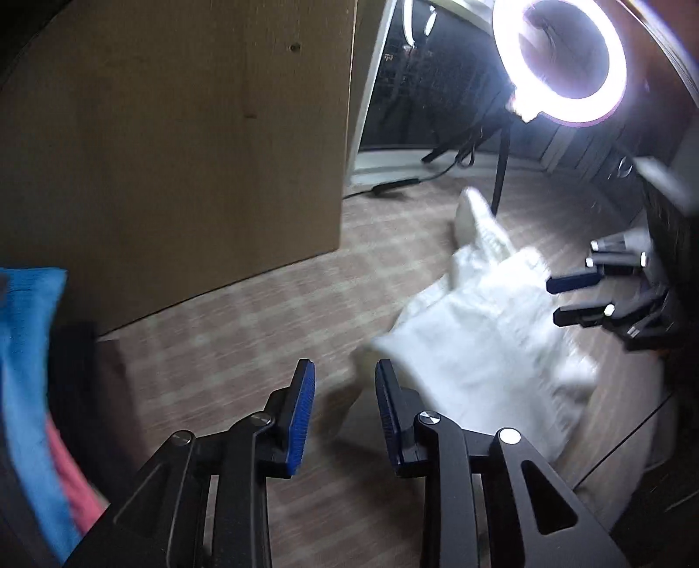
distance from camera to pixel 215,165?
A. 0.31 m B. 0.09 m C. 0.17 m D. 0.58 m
C
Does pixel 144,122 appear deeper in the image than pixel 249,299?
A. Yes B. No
B
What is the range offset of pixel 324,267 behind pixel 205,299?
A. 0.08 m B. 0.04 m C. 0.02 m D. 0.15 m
B
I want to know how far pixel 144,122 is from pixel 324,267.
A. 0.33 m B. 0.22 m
B
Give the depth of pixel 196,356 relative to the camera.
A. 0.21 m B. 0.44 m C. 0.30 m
A
